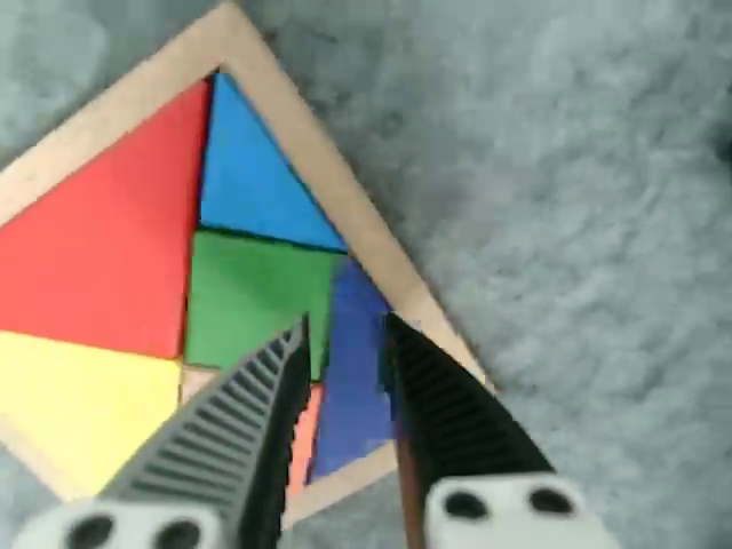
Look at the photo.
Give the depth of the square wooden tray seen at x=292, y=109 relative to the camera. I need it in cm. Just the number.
11.5
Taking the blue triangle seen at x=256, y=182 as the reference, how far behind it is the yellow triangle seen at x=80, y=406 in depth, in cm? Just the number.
2.2
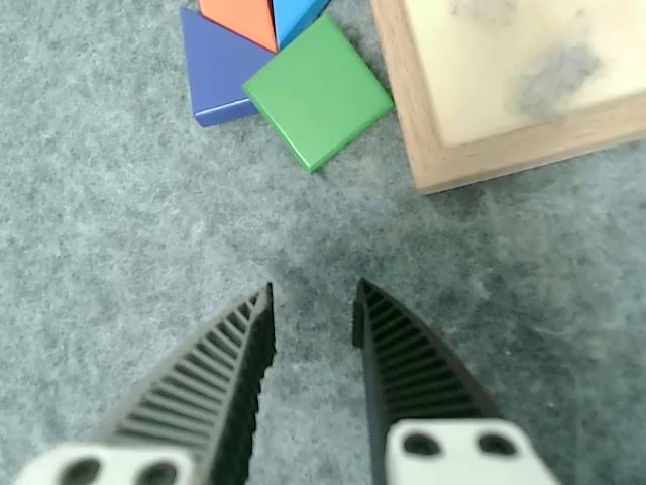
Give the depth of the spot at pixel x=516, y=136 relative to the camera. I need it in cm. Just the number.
12.9
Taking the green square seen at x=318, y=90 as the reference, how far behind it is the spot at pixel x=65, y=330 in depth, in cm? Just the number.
2.7
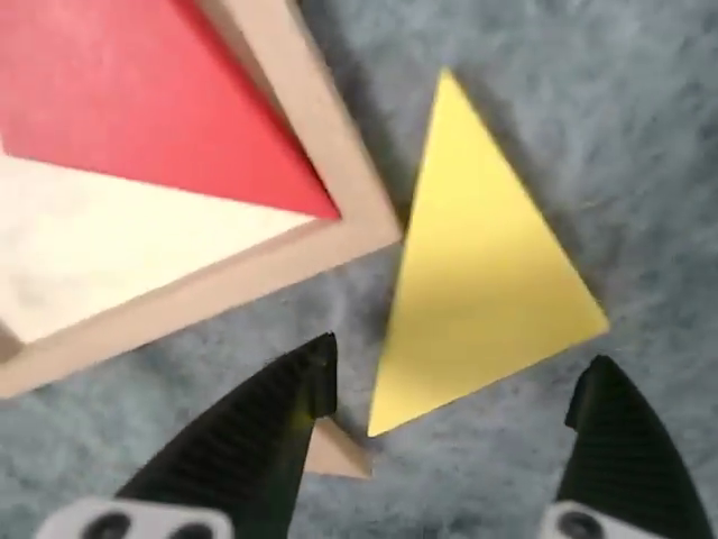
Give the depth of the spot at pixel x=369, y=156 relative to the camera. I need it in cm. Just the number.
10.4
